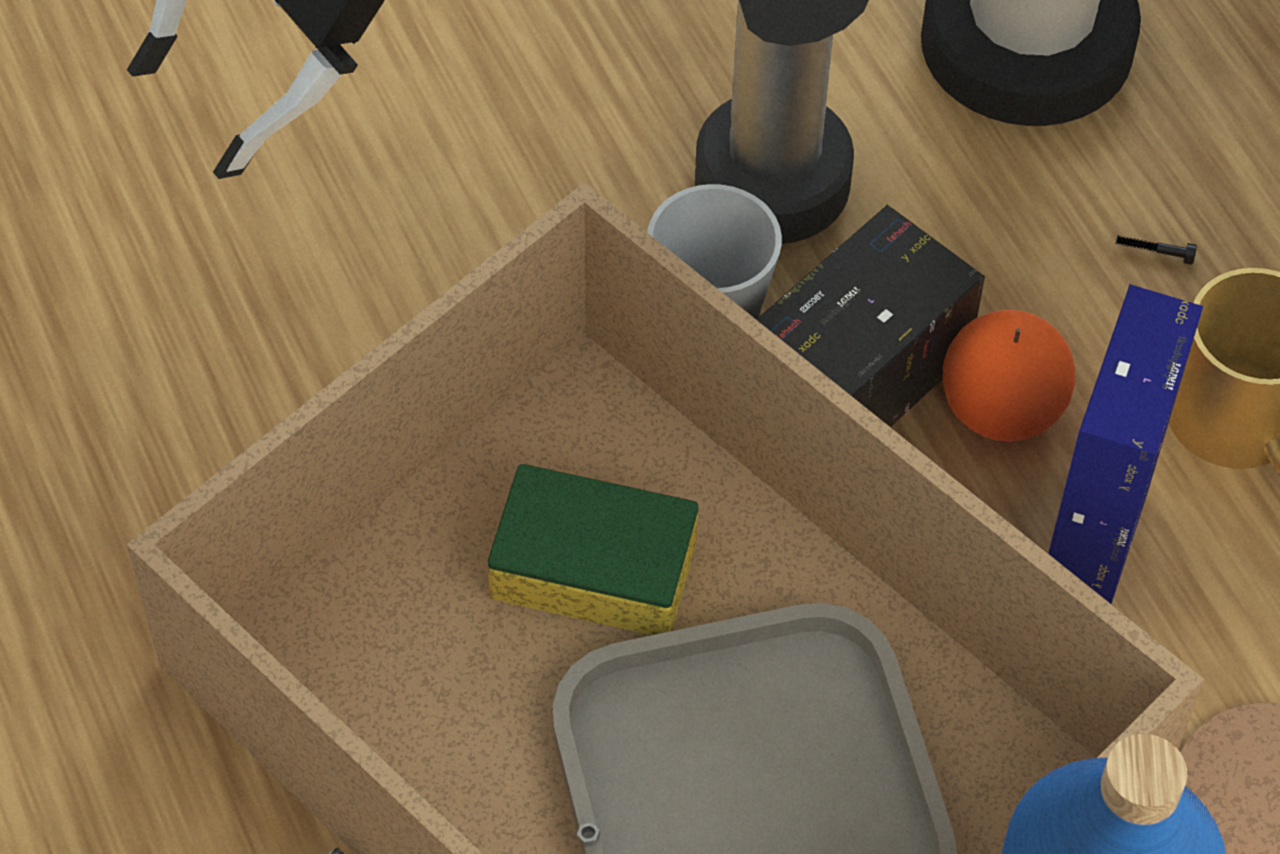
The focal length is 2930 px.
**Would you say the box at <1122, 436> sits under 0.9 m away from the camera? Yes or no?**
no

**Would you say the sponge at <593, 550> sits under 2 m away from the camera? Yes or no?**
yes

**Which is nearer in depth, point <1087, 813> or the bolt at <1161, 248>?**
Pretty sure it's point <1087, 813>.

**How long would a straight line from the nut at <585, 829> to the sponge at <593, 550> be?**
It's about 0.14 m.

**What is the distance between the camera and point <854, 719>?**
Close to 1.45 m.

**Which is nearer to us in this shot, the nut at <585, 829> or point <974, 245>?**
Looks like the nut at <585, 829>.

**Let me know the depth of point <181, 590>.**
Maybe 1.35 m.

